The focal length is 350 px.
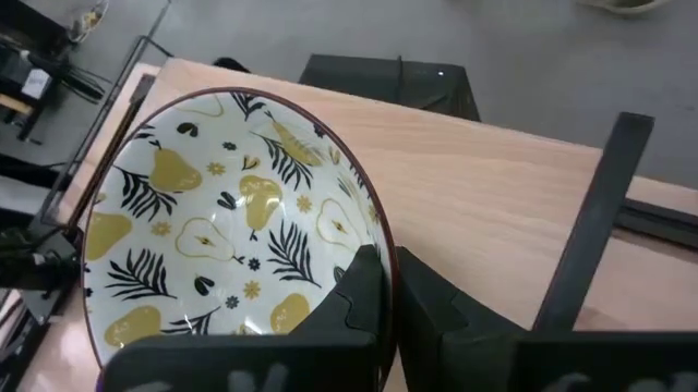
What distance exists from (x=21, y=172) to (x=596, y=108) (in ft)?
6.441

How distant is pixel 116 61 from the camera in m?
2.631

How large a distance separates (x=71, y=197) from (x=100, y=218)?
63.5 cm

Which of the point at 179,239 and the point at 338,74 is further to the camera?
the point at 338,74

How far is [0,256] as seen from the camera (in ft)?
1.718

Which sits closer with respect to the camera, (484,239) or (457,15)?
(484,239)

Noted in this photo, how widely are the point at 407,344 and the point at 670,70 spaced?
4.454ft

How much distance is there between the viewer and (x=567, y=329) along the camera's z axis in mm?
129

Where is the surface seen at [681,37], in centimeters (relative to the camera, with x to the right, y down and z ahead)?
(95.9, -46.3, 102.1)

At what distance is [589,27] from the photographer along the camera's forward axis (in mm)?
1143

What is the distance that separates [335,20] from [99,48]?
2.288 meters

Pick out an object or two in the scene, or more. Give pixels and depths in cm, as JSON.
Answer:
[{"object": "cream bowl", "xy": [223, 235], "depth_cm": 15.3}]

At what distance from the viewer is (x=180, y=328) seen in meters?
0.144

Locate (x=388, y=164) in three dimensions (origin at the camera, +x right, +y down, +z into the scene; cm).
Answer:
(2.2, -1.9, 20.7)

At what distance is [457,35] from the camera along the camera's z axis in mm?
1360

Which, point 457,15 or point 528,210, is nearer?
point 528,210

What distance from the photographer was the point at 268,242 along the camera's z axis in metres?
0.147

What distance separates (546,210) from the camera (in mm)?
164
